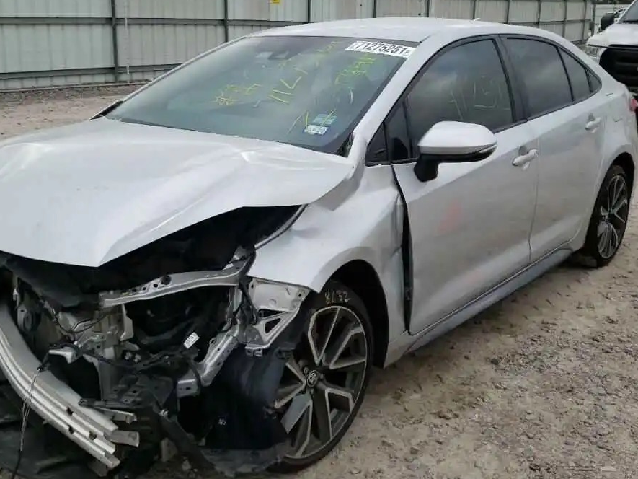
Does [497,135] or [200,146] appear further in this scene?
[497,135]

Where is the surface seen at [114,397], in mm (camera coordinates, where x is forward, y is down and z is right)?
(2298, 487, -634)

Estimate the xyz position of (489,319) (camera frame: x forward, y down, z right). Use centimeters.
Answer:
(446, 47, 100)

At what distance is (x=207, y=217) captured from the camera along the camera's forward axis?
243 cm

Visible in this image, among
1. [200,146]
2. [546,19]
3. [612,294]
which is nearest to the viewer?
[200,146]

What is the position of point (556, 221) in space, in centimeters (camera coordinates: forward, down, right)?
(441, -10, 138)

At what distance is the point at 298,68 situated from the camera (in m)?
3.59

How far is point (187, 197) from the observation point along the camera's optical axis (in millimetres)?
2494

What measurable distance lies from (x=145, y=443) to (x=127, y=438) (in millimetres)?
72

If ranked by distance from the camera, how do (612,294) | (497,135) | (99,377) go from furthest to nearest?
(612,294)
(497,135)
(99,377)

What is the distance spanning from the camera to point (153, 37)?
17173mm

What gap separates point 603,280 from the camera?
509 cm

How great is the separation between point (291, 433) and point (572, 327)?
2235mm

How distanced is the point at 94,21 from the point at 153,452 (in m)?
15.2

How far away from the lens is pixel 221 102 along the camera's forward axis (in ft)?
11.5

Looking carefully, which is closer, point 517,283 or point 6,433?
point 6,433

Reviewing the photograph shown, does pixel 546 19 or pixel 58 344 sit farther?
pixel 546 19

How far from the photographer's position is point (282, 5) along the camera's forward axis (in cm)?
1970

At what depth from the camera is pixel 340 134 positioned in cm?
309

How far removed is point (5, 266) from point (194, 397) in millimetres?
818

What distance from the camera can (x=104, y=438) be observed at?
2266mm

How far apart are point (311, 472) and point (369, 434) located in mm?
387

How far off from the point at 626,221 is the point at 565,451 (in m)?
2.88
